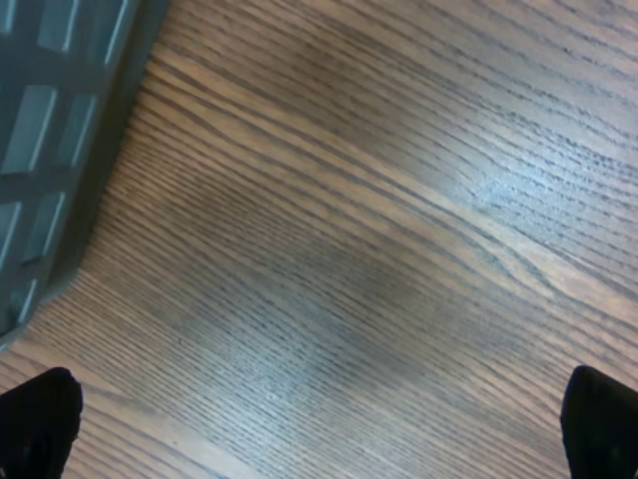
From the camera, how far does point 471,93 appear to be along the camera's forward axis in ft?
0.567

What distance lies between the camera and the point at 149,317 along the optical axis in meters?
0.210

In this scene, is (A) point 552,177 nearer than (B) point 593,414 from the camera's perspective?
No

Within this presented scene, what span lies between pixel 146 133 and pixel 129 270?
0.216 ft

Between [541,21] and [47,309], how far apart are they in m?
0.260

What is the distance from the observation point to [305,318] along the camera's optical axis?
198mm

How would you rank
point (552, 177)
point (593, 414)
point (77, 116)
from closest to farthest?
point (593, 414), point (77, 116), point (552, 177)

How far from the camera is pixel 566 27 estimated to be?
0.538ft

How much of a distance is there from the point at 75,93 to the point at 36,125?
0.71 inches

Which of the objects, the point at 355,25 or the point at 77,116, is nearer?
the point at 77,116

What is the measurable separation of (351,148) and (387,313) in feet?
0.241

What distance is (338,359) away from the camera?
199mm

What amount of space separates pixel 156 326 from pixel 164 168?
7.7cm

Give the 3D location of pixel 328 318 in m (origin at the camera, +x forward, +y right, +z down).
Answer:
(0.196, 0.004, 0.036)

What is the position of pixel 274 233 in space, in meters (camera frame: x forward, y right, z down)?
(0.194, -0.020, -0.003)

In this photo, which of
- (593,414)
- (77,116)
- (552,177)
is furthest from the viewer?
(552,177)

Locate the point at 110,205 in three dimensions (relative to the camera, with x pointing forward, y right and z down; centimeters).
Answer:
(20.3, -9.9, -1.6)

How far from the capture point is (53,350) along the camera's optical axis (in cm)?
22.2

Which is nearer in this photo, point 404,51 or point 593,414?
point 593,414

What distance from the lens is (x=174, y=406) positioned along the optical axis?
0.710 ft

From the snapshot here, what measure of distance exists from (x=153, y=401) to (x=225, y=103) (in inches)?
5.97

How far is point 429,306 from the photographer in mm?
189

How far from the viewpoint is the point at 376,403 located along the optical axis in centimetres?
20.0
